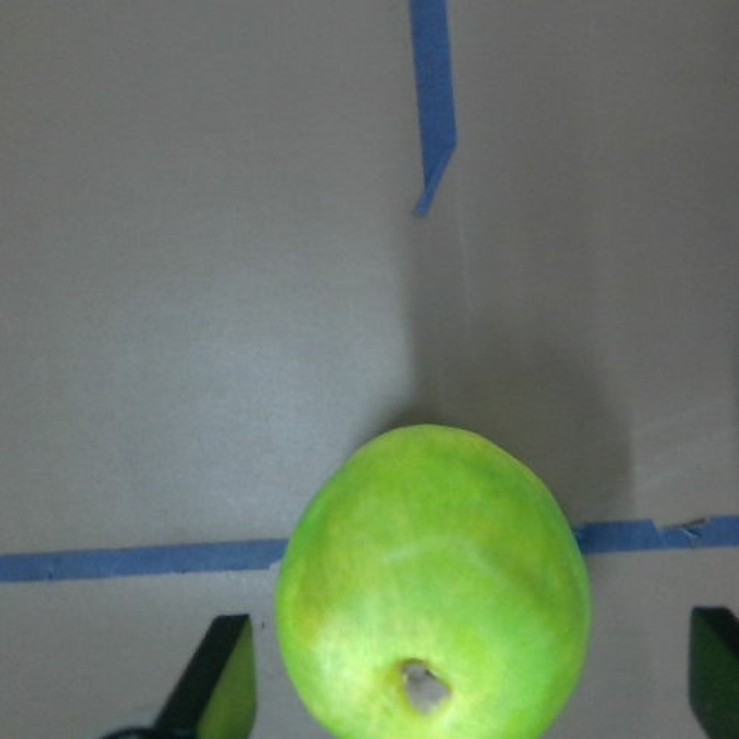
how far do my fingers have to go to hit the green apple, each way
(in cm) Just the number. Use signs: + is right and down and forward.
[-0.8, -0.7, -0.4]
